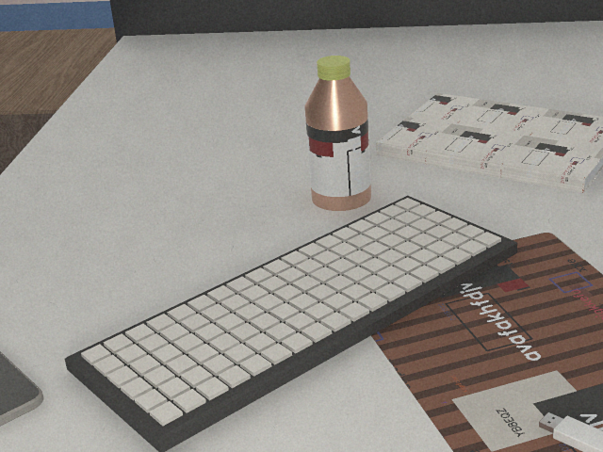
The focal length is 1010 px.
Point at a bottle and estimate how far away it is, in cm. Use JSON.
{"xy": [337, 138], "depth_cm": 91.2}
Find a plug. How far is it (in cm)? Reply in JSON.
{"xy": [573, 432], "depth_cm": 64.0}
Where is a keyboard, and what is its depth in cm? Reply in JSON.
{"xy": [282, 318], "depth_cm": 76.2}
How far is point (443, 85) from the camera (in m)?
1.215
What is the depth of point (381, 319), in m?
0.762
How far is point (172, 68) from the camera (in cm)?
134.3
